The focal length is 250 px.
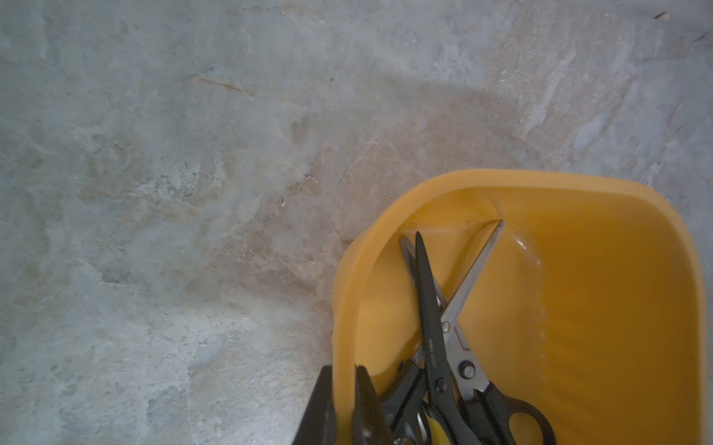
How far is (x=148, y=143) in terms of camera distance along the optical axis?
121 millimetres

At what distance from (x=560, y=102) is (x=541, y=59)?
0.100 feet

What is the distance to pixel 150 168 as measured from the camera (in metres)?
0.122

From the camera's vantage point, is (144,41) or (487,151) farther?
(487,151)

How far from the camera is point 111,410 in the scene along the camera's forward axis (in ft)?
0.386

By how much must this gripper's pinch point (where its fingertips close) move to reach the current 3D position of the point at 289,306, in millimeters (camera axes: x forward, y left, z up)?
(40, 32, 12)

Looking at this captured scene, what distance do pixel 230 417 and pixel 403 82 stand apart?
19.8 centimetres

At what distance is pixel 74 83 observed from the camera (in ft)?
0.378

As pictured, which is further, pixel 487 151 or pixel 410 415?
pixel 487 151

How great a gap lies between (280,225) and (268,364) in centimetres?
6.9

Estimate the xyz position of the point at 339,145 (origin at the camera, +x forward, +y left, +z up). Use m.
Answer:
(0.142, 0.005, 0.046)

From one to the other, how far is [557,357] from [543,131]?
0.141 meters

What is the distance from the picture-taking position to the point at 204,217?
4.99 inches

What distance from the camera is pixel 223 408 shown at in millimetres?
128

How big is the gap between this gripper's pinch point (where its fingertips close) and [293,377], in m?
0.055

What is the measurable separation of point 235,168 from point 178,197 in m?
0.030

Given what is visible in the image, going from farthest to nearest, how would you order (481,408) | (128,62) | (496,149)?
1. (496,149)
2. (481,408)
3. (128,62)

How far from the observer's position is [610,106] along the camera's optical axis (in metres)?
0.180

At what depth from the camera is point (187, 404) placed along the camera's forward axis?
124 mm

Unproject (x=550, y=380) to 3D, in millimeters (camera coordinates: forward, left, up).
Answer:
(166, -135, -93)

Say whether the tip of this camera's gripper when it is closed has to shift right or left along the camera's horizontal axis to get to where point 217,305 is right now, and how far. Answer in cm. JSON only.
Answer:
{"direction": "left", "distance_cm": 6.7}

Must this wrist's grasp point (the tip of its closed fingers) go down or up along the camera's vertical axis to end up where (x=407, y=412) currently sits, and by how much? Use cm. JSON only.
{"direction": "down", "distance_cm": 4.1}

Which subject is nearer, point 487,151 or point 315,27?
point 315,27

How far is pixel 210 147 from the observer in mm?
127

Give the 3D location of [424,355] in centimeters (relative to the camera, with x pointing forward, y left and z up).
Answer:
(14.4, -4.4, -6.7)

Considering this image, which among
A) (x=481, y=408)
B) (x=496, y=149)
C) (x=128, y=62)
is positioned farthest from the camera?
(x=496, y=149)

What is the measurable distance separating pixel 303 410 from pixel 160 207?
0.124 meters
